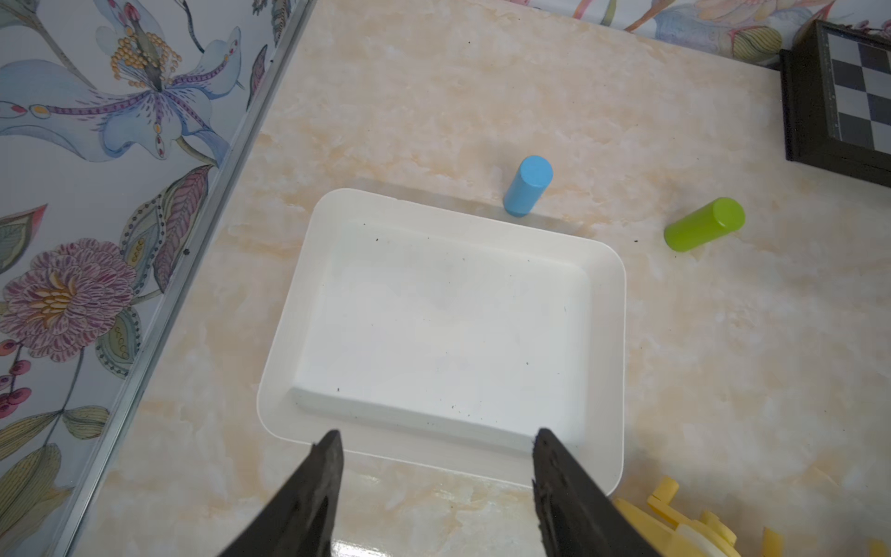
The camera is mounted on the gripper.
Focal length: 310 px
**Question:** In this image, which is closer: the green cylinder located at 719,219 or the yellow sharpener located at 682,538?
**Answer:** yellow sharpener

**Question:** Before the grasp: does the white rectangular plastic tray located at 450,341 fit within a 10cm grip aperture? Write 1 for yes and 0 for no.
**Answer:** 0

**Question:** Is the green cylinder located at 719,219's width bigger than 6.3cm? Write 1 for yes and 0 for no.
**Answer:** 0

